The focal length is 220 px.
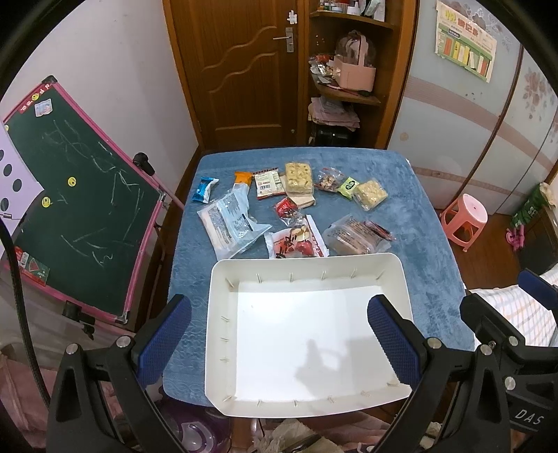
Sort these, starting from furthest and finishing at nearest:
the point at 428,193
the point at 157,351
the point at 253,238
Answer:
the point at 428,193, the point at 253,238, the point at 157,351

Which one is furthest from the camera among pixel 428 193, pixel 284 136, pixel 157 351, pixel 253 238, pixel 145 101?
pixel 284 136

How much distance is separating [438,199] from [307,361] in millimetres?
1526

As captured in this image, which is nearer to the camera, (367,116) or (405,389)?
(405,389)

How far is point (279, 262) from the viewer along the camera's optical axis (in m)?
0.34

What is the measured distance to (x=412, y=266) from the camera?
0.40 meters

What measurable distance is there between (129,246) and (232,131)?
1366mm

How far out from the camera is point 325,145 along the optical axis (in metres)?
1.22

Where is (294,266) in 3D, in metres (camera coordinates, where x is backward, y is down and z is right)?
(-0.355, 0.050, 0.029)

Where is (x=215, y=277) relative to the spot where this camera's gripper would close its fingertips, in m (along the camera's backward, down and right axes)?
(-0.203, 0.031, -0.099)

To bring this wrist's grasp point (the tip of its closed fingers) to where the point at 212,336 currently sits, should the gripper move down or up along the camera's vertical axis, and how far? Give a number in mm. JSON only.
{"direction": "down", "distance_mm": 117}

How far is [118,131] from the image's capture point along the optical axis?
0.73 m

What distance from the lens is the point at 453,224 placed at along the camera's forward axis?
1064 millimetres

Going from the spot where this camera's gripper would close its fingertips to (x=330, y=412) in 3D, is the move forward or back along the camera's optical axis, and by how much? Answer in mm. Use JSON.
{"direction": "forward", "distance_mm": 85}

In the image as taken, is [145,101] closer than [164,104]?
Yes

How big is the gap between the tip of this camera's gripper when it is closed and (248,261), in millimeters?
215

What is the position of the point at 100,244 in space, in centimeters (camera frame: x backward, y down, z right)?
(-46.9, 2.4, -51.5)

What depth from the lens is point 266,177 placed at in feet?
1.74

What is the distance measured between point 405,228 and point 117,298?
2.678ft

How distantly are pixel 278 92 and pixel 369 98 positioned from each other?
0.76m

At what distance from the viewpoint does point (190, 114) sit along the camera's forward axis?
1.41 metres

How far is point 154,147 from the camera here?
1.06 metres

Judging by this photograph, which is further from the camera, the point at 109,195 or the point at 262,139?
the point at 262,139

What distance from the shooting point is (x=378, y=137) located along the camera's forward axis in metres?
0.89

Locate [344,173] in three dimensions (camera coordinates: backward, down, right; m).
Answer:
(-0.554, -0.173, 0.185)

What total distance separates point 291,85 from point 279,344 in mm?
1549

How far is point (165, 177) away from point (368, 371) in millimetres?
1439
